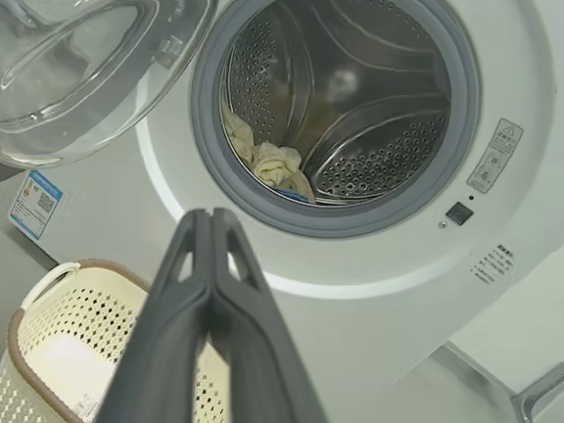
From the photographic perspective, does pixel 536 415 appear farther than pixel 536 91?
Yes

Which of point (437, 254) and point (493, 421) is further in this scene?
point (493, 421)

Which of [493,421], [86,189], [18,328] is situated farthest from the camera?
[493,421]

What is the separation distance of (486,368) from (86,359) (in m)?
1.08

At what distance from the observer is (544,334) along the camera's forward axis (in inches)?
51.72

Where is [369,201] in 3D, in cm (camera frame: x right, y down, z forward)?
(10.6, -1.3, 62.2)

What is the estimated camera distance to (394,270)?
24.52 inches

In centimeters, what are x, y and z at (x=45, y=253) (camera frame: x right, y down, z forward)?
(-37.2, 7.0, 72.2)

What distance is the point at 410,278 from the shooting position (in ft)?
2.02

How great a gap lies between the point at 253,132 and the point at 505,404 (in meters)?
1.21

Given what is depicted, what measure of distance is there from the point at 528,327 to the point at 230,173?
1.01m

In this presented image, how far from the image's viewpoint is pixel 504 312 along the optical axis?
1304mm

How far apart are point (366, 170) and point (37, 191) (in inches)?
19.08

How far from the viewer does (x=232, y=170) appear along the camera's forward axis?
63.5 cm

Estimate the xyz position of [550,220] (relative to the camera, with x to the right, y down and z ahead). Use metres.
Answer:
(0.280, 0.008, 0.554)

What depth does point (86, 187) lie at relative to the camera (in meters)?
0.67

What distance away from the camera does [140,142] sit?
2.039ft

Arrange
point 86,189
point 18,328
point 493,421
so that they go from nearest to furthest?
point 18,328, point 86,189, point 493,421

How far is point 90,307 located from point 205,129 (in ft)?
0.97

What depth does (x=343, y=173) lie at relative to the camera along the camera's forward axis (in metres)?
0.68

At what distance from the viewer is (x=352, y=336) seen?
0.65 metres

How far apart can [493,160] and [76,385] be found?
23.04 inches
